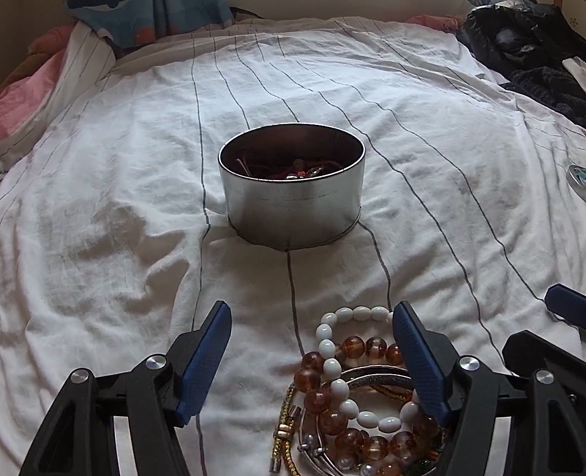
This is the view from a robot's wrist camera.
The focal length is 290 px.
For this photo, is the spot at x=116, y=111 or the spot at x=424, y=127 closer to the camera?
the spot at x=424, y=127

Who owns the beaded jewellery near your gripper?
I can't tell from the photo.

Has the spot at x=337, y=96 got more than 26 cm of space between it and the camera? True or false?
true

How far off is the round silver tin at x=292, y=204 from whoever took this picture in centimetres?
about 16.0 cm

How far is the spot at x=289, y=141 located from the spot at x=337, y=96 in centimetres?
about 18.2 cm

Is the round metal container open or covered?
It is open, with no lid on top.

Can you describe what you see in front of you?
A rumpled white cloth with thin dark lines covers the surface in front of me, and a round silver container stands on it. Closer to my gripper is a small pile of jewellery, with white and brown beads and some metal bands. Some darker fabrics lie at the far edge.

